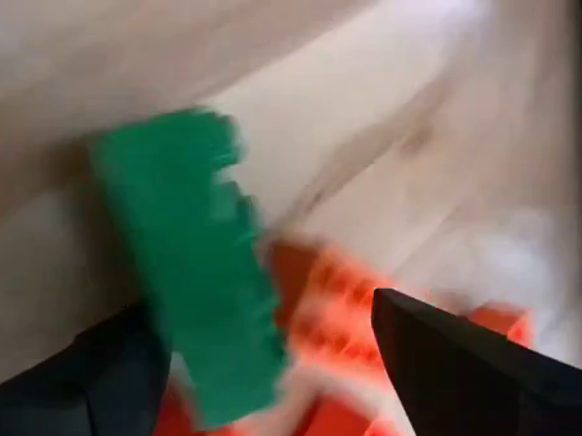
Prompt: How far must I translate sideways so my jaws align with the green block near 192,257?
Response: 1.8 cm left

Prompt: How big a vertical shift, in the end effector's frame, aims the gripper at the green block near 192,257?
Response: 2.3 cm up

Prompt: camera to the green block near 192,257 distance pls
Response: 8.0 cm

